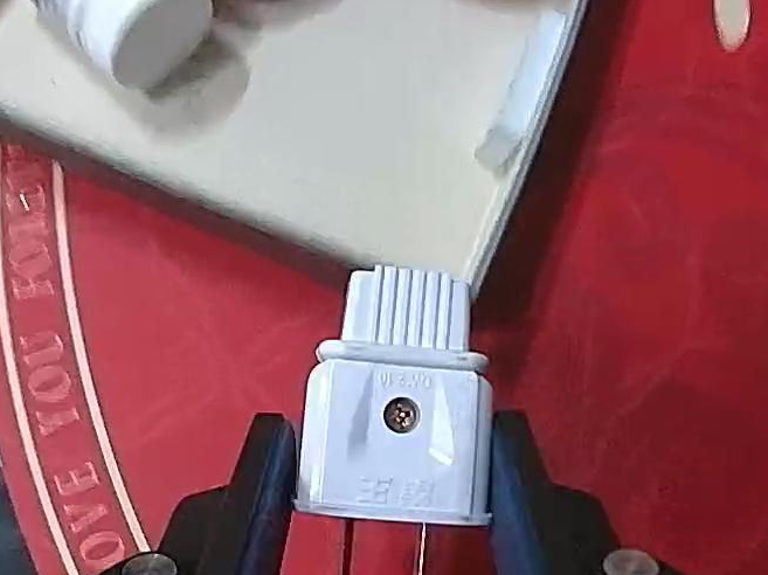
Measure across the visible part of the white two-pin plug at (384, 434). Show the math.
Real size: about 2.9 cm
Endpoints: (300, 432), (488, 438)
Size in the image = sqrt((488 - 300)^2 + (438 - 432)^2) = 188 px
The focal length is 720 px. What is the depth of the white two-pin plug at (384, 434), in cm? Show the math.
Distance = focal length * real size / size in the image = 720 * 2.9 / 188 = 11.1 cm
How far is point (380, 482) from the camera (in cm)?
10.2
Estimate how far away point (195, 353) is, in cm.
19.2
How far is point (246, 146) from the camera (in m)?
0.210
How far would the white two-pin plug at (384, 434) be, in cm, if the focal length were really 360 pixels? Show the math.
Distance = focal length * real size / size in the image = 360 * 2.9 / 188 = 5.6 cm
